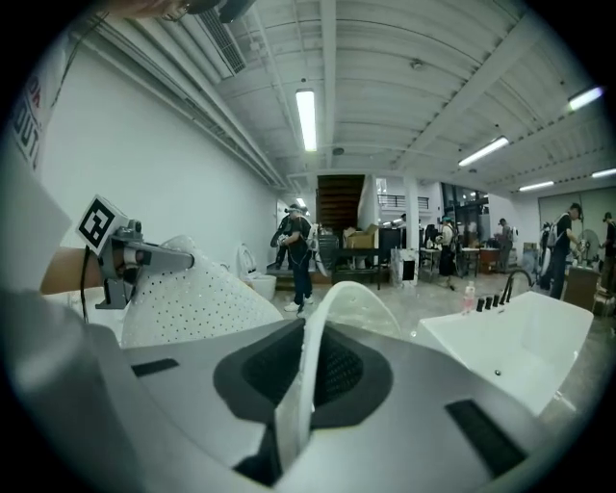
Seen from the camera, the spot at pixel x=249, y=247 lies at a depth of 289.9 cm.
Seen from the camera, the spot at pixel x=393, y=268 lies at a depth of 309.6 cm.
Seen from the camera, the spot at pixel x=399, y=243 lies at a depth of 339.8 cm.
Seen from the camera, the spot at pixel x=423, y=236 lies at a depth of 343.6 cm.
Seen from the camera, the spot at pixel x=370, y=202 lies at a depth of 366.0 cm.
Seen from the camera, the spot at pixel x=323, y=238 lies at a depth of 358.7 cm.
